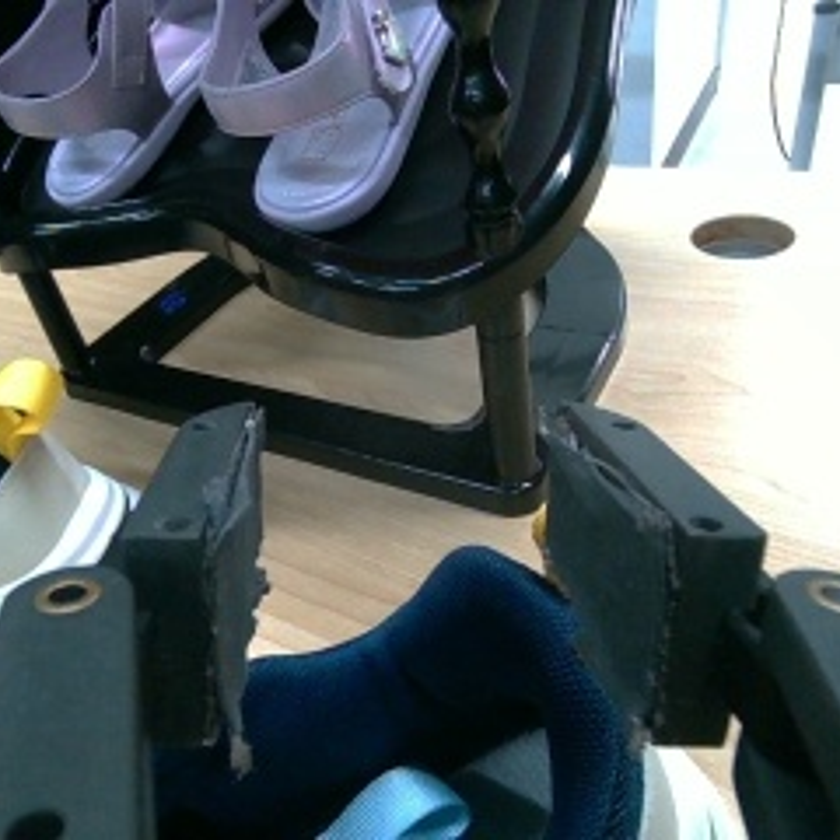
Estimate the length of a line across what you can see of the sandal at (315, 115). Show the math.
Actual span ~ 6.8 cm
Endpoints: (215, 115), (418, 115)
Apparent span = 418 - 215 = 203 px
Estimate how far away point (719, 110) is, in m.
2.063
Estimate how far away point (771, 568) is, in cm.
24.4
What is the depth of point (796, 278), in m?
0.362
